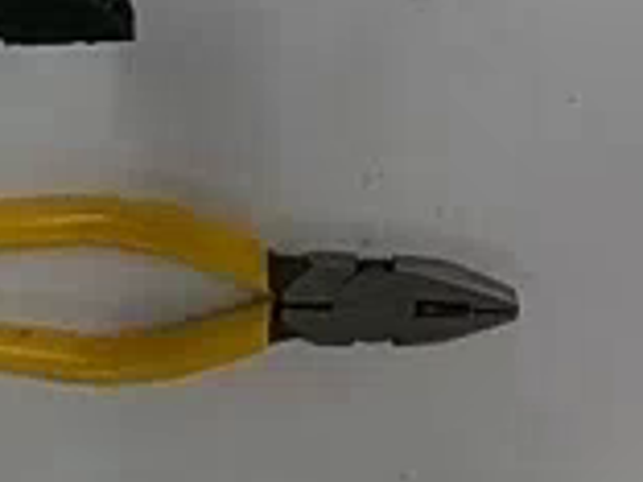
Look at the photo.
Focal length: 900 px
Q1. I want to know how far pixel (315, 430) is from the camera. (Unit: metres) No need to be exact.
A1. 0.25 metres.

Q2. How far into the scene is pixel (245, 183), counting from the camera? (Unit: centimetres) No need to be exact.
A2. 23 centimetres.

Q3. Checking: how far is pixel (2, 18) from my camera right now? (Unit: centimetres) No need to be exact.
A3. 21 centimetres.

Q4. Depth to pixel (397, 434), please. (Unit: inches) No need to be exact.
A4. 10 inches.

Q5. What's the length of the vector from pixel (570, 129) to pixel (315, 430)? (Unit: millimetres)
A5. 108 millimetres.

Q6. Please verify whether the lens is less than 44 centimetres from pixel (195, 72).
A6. Yes.

